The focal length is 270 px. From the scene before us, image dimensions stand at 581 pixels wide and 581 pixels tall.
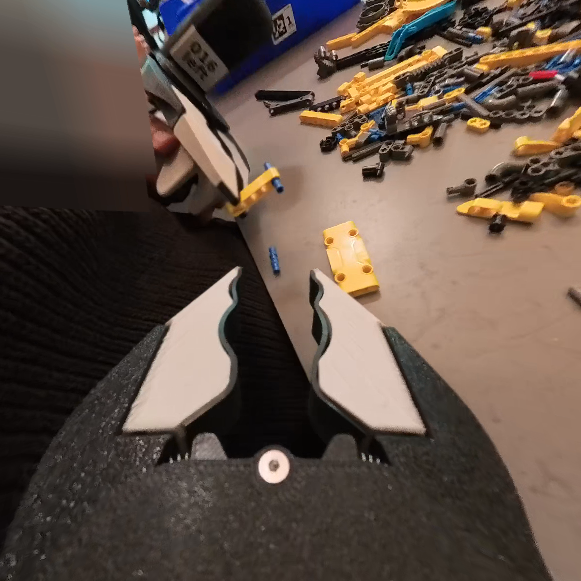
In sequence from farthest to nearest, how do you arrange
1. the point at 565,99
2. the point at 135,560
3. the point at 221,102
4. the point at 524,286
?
the point at 221,102
the point at 565,99
the point at 524,286
the point at 135,560

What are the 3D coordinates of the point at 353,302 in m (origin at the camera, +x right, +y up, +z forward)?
(0.025, -0.005, 0.108)

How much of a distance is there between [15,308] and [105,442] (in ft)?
0.174

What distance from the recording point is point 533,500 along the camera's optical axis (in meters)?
0.098

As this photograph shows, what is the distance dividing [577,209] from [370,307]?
118 mm

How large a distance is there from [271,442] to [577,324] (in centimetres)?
15.1

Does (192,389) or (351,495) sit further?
(192,389)

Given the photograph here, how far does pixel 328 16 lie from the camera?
1.383 feet

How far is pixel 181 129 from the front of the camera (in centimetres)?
16.9

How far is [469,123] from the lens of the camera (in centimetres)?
20.5

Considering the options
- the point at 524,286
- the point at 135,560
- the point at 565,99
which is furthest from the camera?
the point at 565,99

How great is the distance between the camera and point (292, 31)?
0.415 m

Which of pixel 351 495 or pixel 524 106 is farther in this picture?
pixel 524 106

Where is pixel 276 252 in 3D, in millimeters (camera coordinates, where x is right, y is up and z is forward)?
(-11, 29, 206)

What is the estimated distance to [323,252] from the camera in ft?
0.629

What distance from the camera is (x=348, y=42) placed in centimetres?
35.6

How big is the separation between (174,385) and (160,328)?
0.090 feet

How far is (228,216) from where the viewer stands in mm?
262

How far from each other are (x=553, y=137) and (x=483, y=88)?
0.079m

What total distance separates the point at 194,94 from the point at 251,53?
2.50 inches

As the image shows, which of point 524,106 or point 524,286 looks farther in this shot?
point 524,106

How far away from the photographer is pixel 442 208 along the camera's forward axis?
0.179m

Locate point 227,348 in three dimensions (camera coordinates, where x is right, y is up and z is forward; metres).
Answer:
(-0.020, -0.019, 0.084)
